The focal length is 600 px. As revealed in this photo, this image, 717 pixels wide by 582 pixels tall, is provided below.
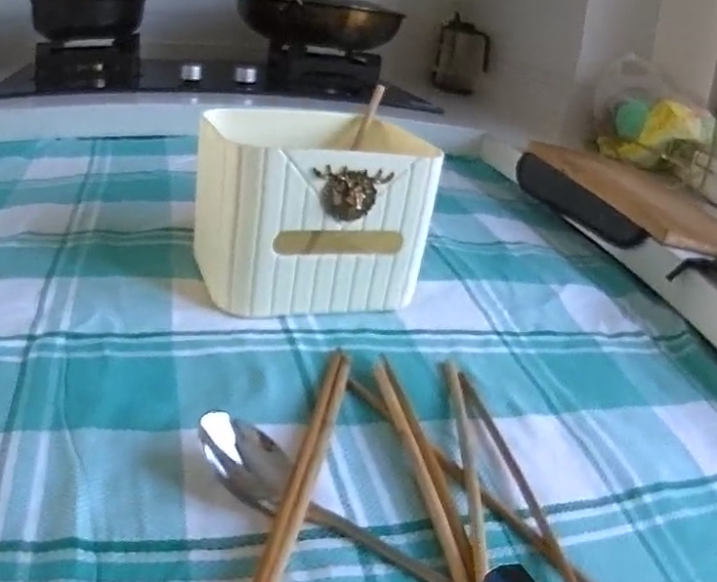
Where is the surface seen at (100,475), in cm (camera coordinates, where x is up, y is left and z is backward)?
(-8.8, 12.4, -26.3)

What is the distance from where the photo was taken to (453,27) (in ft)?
4.326

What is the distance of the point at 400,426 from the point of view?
0.331 metres

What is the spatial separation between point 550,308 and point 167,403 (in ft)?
1.152

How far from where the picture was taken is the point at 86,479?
25.8cm

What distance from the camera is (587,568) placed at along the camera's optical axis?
0.896 feet

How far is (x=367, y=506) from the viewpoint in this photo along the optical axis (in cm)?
28.5

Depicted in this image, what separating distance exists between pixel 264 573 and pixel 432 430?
0.497 ft

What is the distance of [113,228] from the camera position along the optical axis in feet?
1.705

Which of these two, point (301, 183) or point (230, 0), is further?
point (230, 0)

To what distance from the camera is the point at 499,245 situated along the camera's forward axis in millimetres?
637

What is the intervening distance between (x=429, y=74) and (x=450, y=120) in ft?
1.832

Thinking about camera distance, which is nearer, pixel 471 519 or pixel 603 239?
pixel 471 519

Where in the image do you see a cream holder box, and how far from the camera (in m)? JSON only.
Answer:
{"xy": [315, 218], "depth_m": 0.402}

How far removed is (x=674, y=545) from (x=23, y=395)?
15.42 inches

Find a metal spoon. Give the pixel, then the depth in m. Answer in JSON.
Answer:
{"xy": [244, 454], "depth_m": 0.269}

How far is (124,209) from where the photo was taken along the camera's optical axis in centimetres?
56.3

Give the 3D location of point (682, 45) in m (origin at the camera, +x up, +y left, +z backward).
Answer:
(0.491, -0.644, -0.981)

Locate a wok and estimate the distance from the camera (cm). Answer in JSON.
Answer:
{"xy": [317, 15], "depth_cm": 95.8}
